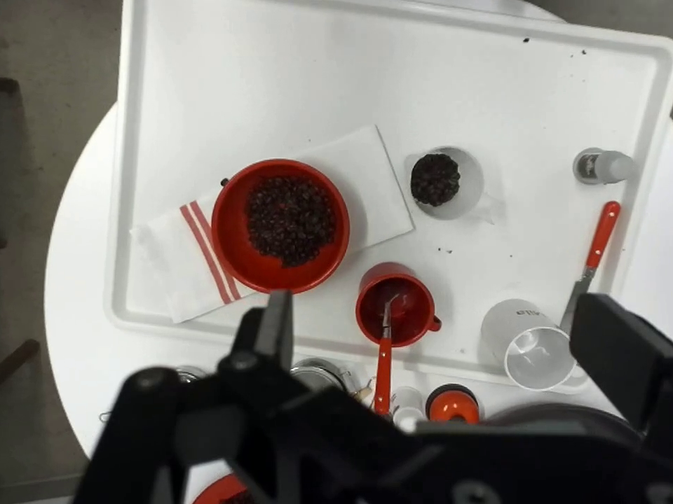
<question>Quick one: depth of pixel (374, 108) in millimetres? Roughly is fine.</question>
<answer>Approx. 628 mm.</answer>
<question>Point to a folded cloth, then give the depth in millimetres.</question>
<answer>(369, 167), 638 mm</answer>
<question>Point to a red bowl, then give the depth in millimetres.</question>
<answer>(233, 227), 637 mm</answer>
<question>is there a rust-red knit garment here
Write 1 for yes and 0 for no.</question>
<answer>0</answer>
<question>is there a white tray here
Write 1 for yes and 0 for no.</question>
<answer>1</answer>
